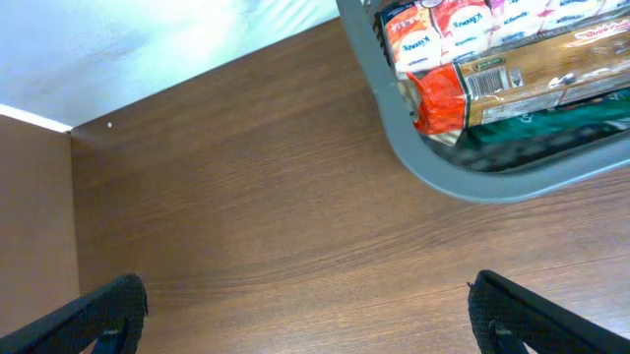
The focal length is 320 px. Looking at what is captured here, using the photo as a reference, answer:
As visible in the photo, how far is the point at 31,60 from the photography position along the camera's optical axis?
49.7 centimetres

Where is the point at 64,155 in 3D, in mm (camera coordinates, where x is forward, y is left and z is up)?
(671, 536, 46)

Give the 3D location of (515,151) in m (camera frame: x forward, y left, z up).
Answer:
(0.425, -0.266, 0.035)

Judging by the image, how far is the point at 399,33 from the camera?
0.356 m

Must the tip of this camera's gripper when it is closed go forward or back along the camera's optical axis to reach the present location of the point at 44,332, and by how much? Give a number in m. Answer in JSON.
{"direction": "back", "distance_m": 0.032}

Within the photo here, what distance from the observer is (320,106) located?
54.8 cm

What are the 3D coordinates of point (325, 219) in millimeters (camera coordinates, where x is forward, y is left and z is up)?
(512, -13, -67)

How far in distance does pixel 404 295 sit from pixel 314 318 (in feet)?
0.461

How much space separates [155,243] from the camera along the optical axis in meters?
0.589

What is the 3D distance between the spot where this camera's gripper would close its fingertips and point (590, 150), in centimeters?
20.7

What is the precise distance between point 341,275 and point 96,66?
0.539 m

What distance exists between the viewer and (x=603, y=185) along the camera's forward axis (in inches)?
16.60

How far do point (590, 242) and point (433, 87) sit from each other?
0.975ft

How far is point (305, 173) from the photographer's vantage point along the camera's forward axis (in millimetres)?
534

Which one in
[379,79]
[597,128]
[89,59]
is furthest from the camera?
[89,59]

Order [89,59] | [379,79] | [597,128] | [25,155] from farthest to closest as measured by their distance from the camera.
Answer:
[25,155], [89,59], [597,128], [379,79]

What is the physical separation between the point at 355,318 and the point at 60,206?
61.1cm

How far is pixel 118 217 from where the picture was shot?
2.038 feet

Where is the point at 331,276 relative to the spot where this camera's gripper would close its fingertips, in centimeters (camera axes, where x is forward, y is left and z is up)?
(39.9, -2.3, -12.0)

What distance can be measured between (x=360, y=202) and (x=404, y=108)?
287 millimetres

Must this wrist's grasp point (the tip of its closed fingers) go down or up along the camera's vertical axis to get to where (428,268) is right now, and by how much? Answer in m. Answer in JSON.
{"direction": "down", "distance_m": 0.098}

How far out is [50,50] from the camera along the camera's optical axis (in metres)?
0.488

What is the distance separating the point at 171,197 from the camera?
1.956 ft

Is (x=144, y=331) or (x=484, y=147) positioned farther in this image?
(x=144, y=331)

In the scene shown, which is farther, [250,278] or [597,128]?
[250,278]

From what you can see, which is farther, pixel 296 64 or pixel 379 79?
pixel 296 64

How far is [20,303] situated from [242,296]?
1.213 ft
